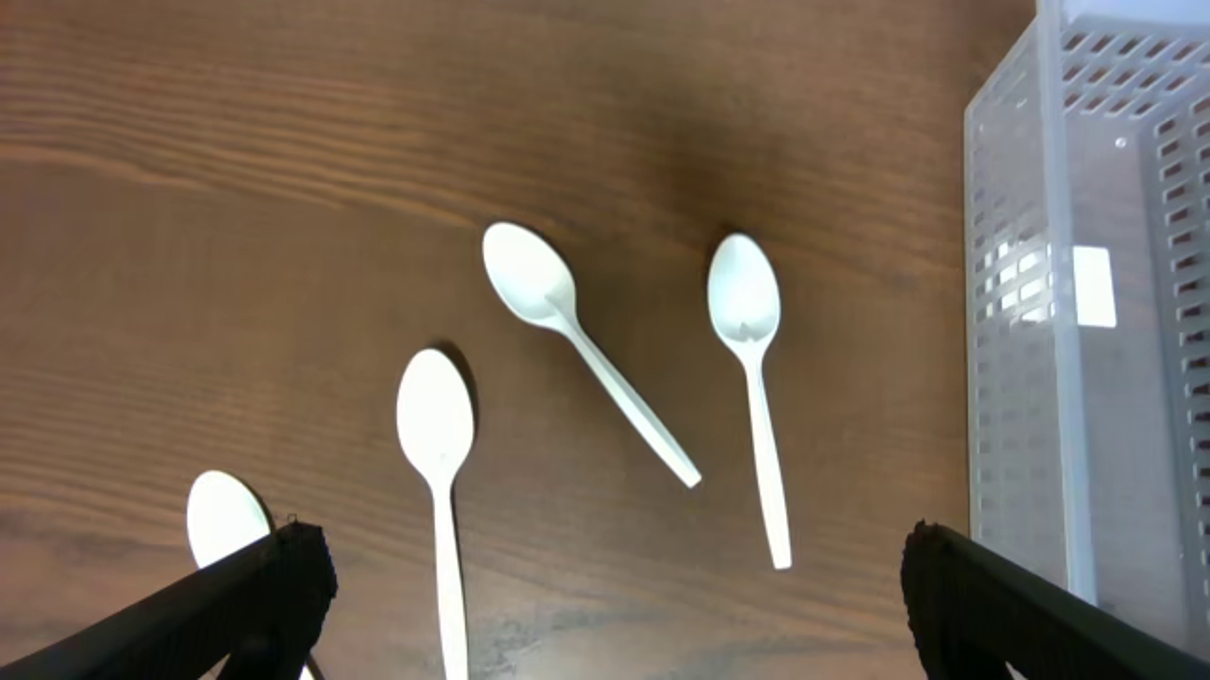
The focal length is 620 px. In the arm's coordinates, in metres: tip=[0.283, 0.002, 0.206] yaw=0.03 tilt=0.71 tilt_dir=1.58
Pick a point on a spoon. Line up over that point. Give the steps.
Spoon: pixel (742, 289)
Going straight down, the gripper lands at: (600, 519)
Offset right in the image ≈ 0.073 m
Offset up in the image ≈ 0.116 m
Image right, in the arm's axes = (cos(yaw), sin(yaw)) = (cos(0.03), sin(0.03)) = (1.000, 0.030)
Image up, in the arm's axes = (-sin(yaw), cos(yaw)) = (-0.030, 1.000)
Move = offset right · image right + offset up · image up = 0.073 · (1.000, 0.030) + 0.116 · (-0.030, 1.000) = (0.070, 0.118) m
New position = tip + move = (0.283, 0.002) + (0.070, 0.118) = (0.353, 0.120) m
Length of the move = √(0.070² + 0.118²) = 0.137 m
Lined up before moving (within 0.02 m)? 0.137 ≥ 0.02, so no
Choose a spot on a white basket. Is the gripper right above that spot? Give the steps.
White basket: pixel (1089, 106)
Going straight down, the gripper lands at: (600, 519)
Offset right in the image ≈ 0.273 m
Offset up in the image ≈ 0.226 m
Image right, in the arm's axes = (cos(yaw), sin(yaw)) = (cos(0.03), sin(0.03)) = (1.000, 0.030)
Image up, in the arm's axes = (-sin(yaw), cos(yaw)) = (-0.030, 1.000)
Move = offset right · image right + offset up · image up = 0.273 · (1.000, 0.030) + 0.226 · (-0.030, 1.000) = (0.266, 0.234) m
New position = tip + move = (0.283, 0.002) + (0.266, 0.234) = (0.549, 0.236) m
Length of the move = √(0.266² + 0.234²) = 0.354 m
Lined up (within 0.02 m)? 0.354 ≥ 0.02, so no
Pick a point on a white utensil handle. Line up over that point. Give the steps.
White utensil handle: pixel (759, 403)
Going straight down, the gripper lands at: (600, 519)
Offset right in the image ≈ 0.081 m
Offset up in the image ≈ 0.058 m
Image right, in the arm's axes = (cos(yaw), sin(yaw)) = (cos(0.03), sin(0.03)) = (1.000, 0.030)
Image up, in the arm's axes = (-sin(yaw), cos(yaw)) = (-0.030, 1.000)
Move = offset right · image right + offset up · image up = 0.081 · (1.000, 0.030) + 0.058 · (-0.030, 1.000) = (0.079, 0.060) m
New position = tip + move = (0.283, 0.002) + (0.079, 0.060) = (0.362, 0.062) m
Length of the move = √(0.079² + 0.060²) = 0.099 m
Lined up before moving (within 0.02 m)? 0.099 ≥ 0.02, so no
